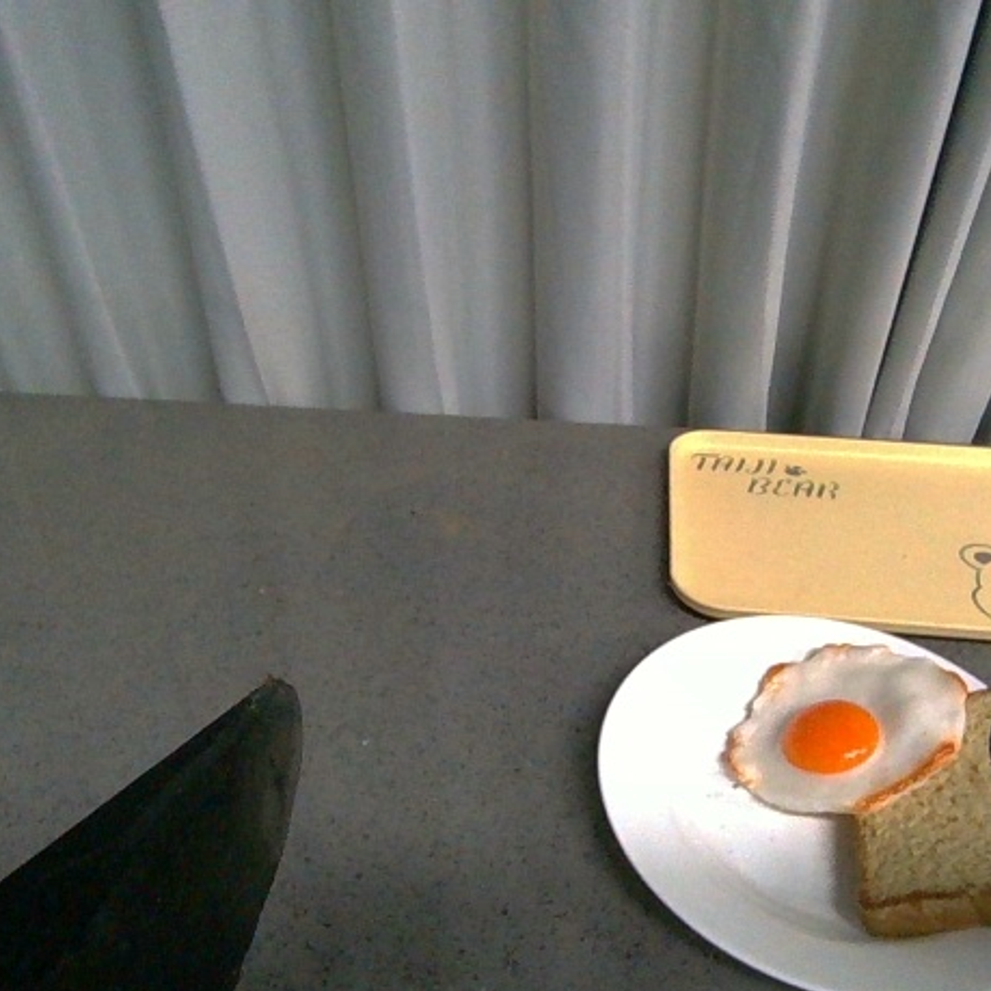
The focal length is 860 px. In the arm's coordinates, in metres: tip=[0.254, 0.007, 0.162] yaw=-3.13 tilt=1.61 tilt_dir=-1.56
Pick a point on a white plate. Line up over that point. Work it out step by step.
White plate: pixel (752, 875)
Going straight down, the gripper lands: below the image
Offset right in the image ≈ 0.077 m
Offset up in the image ≈ 0.163 m
Image right, in the arm's axes = (cos(yaw), sin(yaw)) = (cos(-3.13), sin(-3.13)) = (-1.000, -0.012)
Image up, in the arm's axes = (-sin(yaw), cos(yaw)) = (0.012, -1.000)
Move = offset right · image right + offset up · image up = 0.077 · (-1.000, -0.012) + 0.163 · (0.012, -1.000) = (-0.075, -0.164) m
New position = tip + move = (0.254, 0.007) + (-0.075, -0.164) = (0.179, -0.157) m
Length of the move = √((-0.075)² + (-0.164)²) = 0.180 m
Lined up before the move (within 0.02 m)? 0.180 ≥ 0.02, so no
